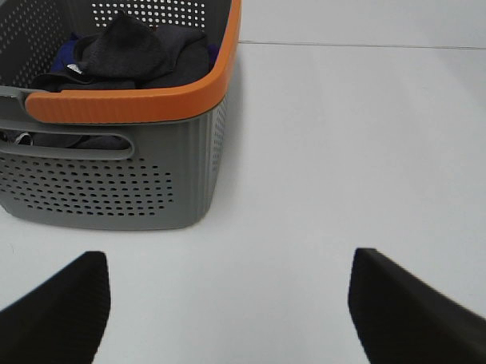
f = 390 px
Looking through the wrist camera, the vertical separation between the gripper's forward line and the dark charcoal-grey towel at (135,56) is 1.5 in up.
The axial distance from the jaws to the dark charcoal-grey towel at (135,56) is 14.3 in.
The lateral offset of the dark charcoal-grey towel at (135,56) from the gripper fingertips is 3.9 in left.
